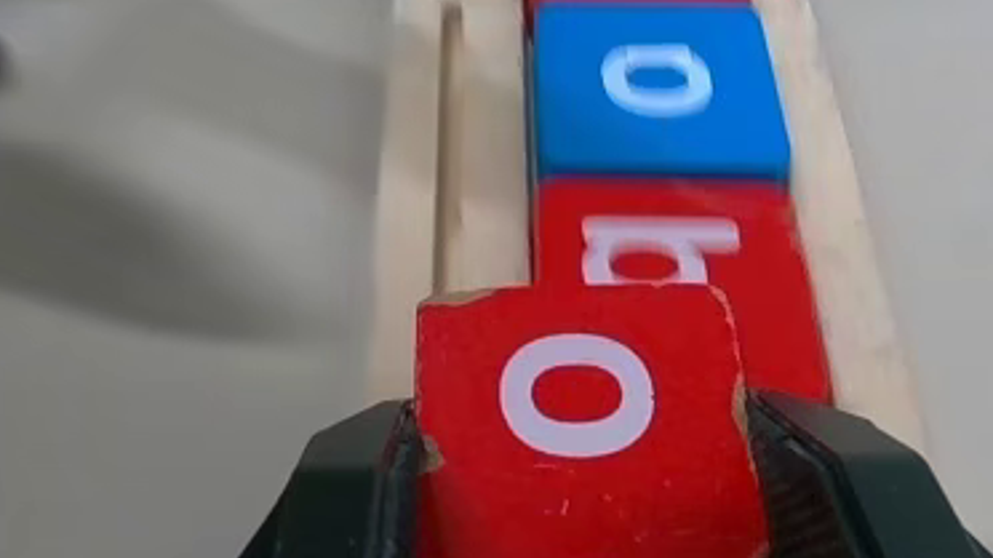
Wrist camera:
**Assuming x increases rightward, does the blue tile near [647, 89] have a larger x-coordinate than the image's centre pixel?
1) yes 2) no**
1

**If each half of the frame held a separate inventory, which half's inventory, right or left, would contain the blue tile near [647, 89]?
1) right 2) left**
1

